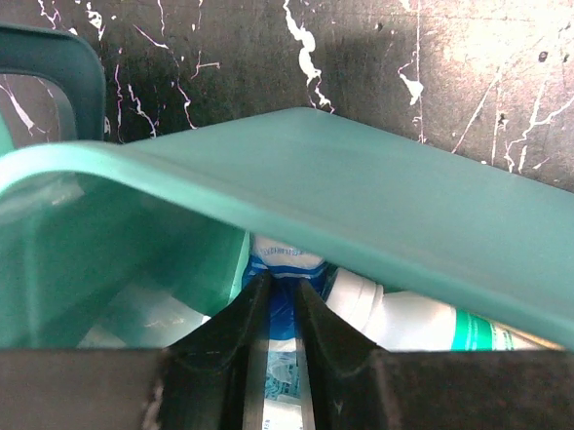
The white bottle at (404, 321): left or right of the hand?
With the gripper as reference, the white bottle at (404, 321) sits to the right.
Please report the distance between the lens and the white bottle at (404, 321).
The depth of the white bottle at (404, 321) is 13.6cm.
